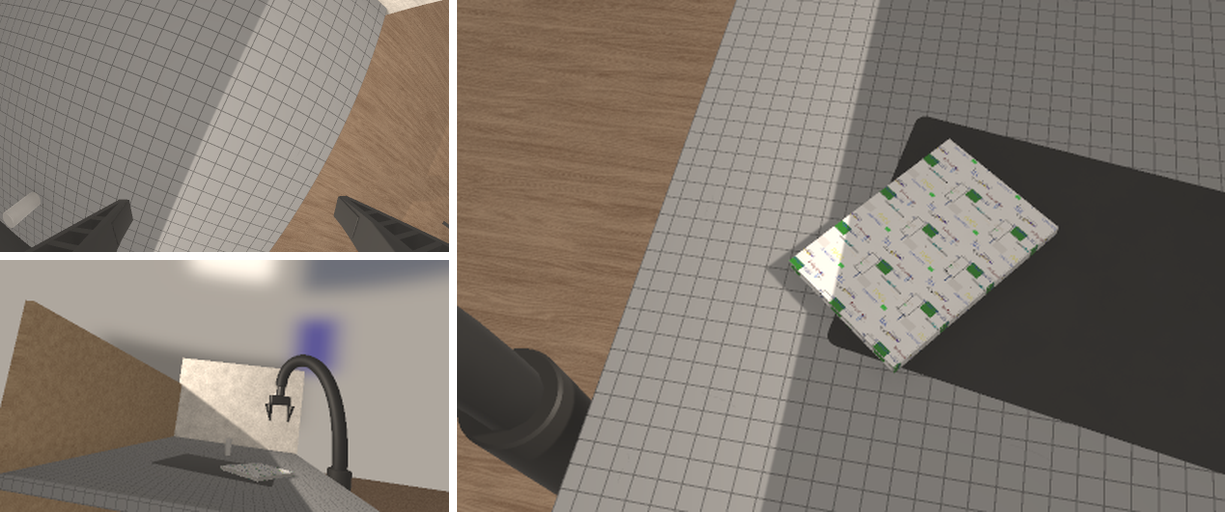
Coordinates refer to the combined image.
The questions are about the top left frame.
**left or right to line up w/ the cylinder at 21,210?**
left

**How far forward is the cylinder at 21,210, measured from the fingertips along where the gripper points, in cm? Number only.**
11.4

